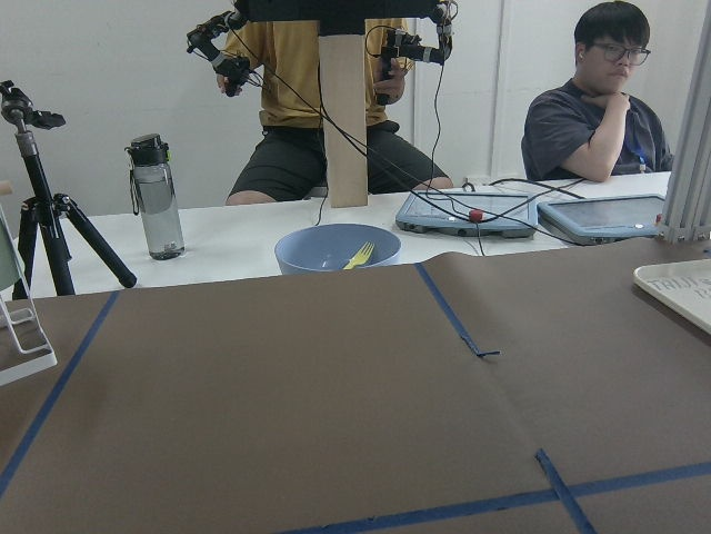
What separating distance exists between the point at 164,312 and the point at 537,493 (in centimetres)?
44.6

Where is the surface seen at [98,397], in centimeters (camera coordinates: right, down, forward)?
(-23.5, 11.6, 47.1)

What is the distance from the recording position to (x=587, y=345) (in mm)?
521

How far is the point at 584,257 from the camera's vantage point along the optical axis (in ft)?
2.339

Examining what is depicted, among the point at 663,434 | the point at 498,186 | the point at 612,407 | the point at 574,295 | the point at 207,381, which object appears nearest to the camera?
the point at 663,434

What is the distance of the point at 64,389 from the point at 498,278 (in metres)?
0.501

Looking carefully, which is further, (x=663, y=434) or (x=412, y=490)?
(x=663, y=434)

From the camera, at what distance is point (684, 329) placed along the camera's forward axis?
0.540 m

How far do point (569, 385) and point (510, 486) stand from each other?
0.139 m

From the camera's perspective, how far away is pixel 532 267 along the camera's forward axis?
0.690 metres

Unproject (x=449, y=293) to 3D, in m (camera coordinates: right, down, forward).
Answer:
(0.114, 0.028, 0.632)

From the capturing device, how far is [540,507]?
349 mm

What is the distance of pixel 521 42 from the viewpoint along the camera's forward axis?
98.50 inches

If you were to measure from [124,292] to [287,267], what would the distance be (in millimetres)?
217

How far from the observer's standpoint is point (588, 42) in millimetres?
1548

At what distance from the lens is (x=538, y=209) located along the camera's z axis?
116.1 centimetres

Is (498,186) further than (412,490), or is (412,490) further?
(498,186)

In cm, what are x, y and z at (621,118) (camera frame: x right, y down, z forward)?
(75.1, -42.8, 146.0)

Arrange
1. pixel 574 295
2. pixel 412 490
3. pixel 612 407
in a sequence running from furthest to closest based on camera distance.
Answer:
pixel 574 295 → pixel 612 407 → pixel 412 490

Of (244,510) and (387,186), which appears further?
(387,186)

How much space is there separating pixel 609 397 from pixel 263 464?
297mm

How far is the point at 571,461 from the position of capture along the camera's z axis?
0.384 meters

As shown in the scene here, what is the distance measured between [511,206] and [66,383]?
943 mm
